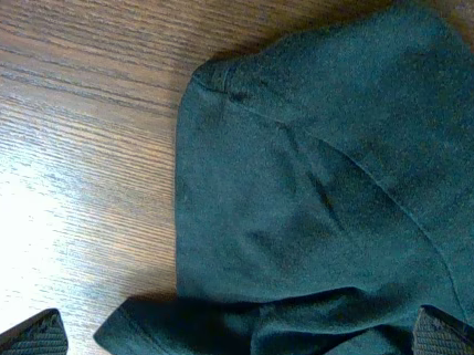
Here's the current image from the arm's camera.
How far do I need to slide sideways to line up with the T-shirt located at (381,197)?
6.7 cm to the right
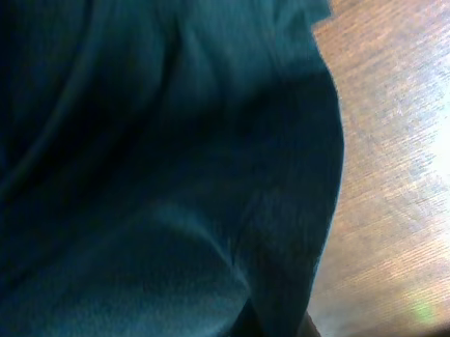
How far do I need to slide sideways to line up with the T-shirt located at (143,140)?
8.2 cm to the left
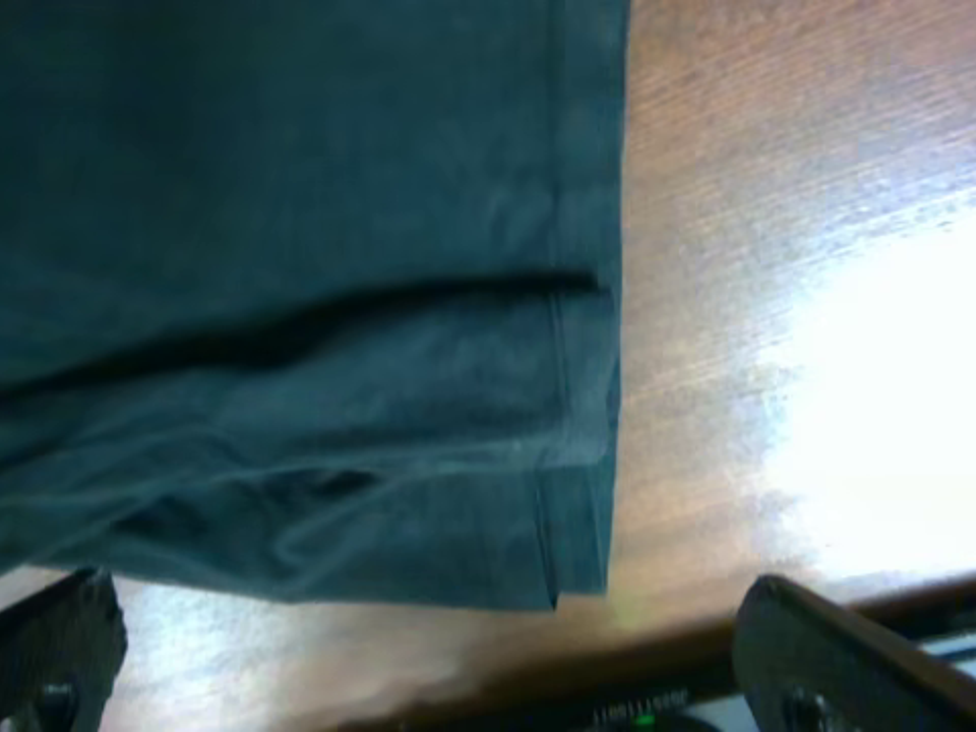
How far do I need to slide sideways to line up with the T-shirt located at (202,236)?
9.5 cm to the left
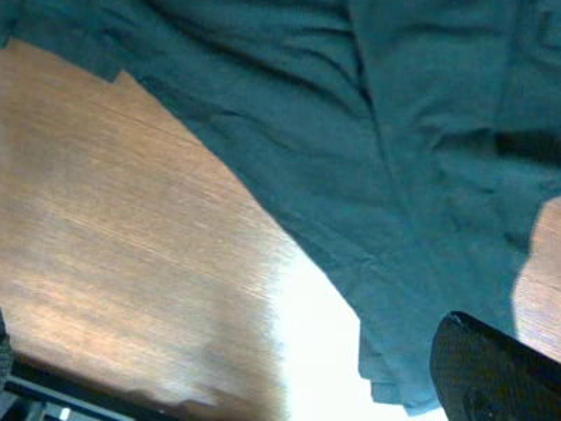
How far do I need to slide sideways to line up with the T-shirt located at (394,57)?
13.9 cm to the right
